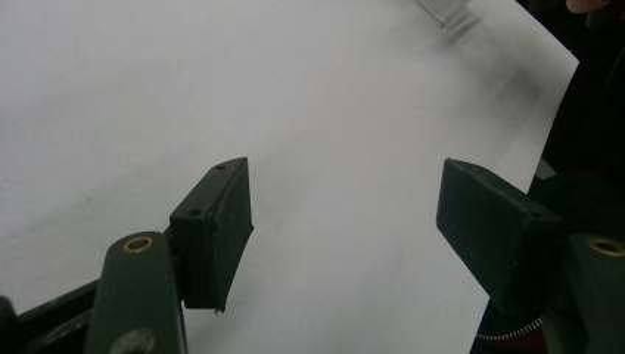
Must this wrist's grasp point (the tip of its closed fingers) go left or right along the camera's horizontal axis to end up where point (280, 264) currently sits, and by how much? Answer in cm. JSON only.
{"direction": "left", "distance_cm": 2.5}

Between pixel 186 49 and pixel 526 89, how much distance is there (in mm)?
358

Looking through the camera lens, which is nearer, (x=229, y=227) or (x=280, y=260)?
(x=229, y=227)

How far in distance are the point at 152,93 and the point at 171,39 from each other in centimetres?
4.3

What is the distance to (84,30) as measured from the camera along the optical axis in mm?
168

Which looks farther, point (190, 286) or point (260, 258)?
point (260, 258)

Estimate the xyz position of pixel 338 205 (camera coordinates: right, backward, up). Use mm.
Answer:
(15, -185, -16)

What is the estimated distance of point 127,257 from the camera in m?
0.06

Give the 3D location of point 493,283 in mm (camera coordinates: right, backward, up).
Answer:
(46, -80, -27)

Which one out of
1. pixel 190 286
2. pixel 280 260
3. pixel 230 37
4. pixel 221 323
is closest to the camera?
pixel 190 286

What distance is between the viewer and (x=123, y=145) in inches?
5.93

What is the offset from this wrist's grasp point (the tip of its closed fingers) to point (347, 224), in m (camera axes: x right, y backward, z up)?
(0.010, -0.070, -0.025)

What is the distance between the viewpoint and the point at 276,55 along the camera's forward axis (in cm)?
21.8

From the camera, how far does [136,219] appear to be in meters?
0.14

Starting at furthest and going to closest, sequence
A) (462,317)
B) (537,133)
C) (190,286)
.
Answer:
(537,133) → (462,317) → (190,286)

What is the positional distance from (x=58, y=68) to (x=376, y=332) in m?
0.20

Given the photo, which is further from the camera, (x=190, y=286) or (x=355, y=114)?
(x=355, y=114)

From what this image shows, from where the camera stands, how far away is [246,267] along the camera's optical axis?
0.490 feet

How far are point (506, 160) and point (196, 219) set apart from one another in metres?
0.29

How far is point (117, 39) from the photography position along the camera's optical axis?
0.572 feet

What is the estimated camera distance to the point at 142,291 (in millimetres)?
54

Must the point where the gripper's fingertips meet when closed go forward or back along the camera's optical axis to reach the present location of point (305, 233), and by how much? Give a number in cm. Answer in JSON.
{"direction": "forward", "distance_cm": 5.8}

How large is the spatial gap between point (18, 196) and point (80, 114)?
4.5 cm

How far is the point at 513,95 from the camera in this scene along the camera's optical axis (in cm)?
33.7

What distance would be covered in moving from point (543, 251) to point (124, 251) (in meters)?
0.09

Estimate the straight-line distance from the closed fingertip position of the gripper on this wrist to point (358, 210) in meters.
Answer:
0.08

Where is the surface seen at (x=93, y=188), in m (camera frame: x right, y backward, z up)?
(-0.095, -0.138, -0.005)
